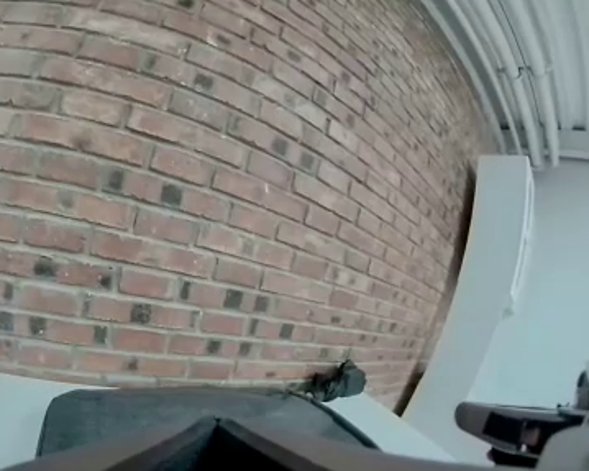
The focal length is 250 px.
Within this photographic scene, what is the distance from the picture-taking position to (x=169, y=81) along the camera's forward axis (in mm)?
411

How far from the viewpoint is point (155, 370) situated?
0.405m

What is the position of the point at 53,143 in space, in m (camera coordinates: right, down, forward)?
(-0.374, -0.183, 0.288)

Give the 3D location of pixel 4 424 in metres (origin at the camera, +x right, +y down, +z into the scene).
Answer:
(-0.417, 0.267, 0.127)

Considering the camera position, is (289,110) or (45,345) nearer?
(45,345)

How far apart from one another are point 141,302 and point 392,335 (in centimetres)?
94.5

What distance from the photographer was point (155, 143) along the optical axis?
0.400 m

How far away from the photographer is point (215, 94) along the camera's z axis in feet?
1.539

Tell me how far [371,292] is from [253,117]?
0.626 meters

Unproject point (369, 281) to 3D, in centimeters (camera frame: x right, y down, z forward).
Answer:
(24.5, 14.0, 81.6)

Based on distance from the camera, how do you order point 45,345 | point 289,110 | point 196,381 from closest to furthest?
1. point 45,345
2. point 196,381
3. point 289,110

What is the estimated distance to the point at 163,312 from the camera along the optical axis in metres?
0.416

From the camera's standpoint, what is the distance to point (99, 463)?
0.114ft

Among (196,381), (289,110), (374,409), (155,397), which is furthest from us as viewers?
(374,409)

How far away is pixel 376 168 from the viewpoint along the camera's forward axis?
2.591ft

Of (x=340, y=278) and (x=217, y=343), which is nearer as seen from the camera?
(x=217, y=343)

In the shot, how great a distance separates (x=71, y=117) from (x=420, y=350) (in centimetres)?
156.4

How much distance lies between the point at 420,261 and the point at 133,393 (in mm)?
1084

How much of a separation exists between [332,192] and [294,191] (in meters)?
0.123

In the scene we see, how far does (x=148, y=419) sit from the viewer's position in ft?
0.582

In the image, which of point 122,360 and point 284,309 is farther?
point 284,309

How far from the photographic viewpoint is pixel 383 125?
2.644ft

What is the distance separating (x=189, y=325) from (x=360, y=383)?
23.28 inches
